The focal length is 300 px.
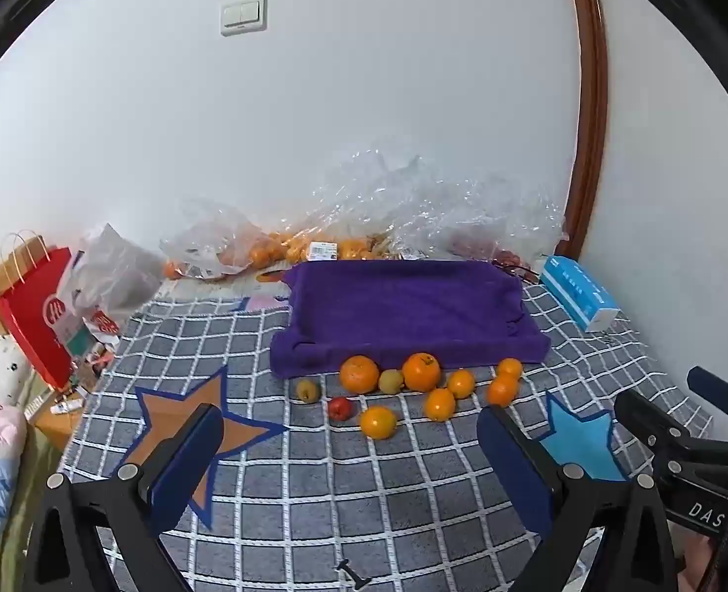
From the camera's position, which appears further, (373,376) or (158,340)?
(158,340)

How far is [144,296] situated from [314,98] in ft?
1.733

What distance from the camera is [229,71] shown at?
0.418 m

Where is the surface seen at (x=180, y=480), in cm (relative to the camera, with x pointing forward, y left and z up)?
(6.2, 5.2, -5.1)

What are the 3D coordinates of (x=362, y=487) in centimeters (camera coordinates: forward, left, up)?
(22.0, 0.0, -16.1)

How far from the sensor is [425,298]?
18.40 inches

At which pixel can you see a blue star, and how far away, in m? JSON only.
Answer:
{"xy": [583, 436], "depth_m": 0.254}

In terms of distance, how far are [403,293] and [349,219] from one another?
0.573ft

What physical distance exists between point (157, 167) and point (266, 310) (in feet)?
1.368

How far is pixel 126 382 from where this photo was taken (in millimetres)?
283

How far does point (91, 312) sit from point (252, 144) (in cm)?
48.8

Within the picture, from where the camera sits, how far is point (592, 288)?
41.6cm

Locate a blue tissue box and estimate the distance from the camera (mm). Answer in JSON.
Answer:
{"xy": [578, 293], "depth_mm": 424}

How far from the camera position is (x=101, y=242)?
405 mm

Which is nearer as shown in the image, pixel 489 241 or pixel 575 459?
pixel 575 459

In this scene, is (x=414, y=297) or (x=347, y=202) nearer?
(x=414, y=297)

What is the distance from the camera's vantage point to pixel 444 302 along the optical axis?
0.462 metres

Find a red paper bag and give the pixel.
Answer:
(36, 318)

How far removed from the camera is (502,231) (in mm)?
606

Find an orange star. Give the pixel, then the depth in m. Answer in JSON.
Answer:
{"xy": [172, 411], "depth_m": 0.266}

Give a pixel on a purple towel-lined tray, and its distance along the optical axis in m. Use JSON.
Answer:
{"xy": [406, 313], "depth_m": 0.437}

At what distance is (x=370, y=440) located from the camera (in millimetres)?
266
